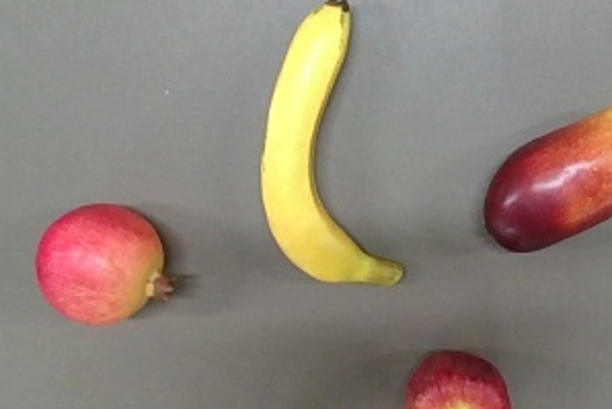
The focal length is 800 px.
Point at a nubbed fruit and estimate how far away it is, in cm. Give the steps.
Pixel: (101, 266)
Opposite edges: (42, 293), (160, 234)
Size in pixels = sqrt((160 - 42)^2 + (293 - 234)^2) = 132 px
True size: about 7.9 cm
Distance from the camera = focal length * true size / size in pixels = 800 * 7.9 / 132 = 47.9 cm
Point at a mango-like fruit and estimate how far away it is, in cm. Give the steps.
Pixel: (567, 177)
Opposite edges: (549, 135), (594, 225)
Size in pixels = sqrt((594 - 549)^2 + (225 - 135)^2) = 101 px
True size: about 6.1 cm
Distance from the camera = focal length * true size / size in pixels = 800 * 6.1 / 101 = 48.3 cm
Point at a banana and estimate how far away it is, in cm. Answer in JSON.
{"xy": [309, 151], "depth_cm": 50.9}
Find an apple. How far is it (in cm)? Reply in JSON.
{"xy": [459, 405], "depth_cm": 49.9}
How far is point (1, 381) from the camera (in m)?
0.569
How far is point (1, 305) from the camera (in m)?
0.561
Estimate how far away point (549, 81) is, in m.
0.525
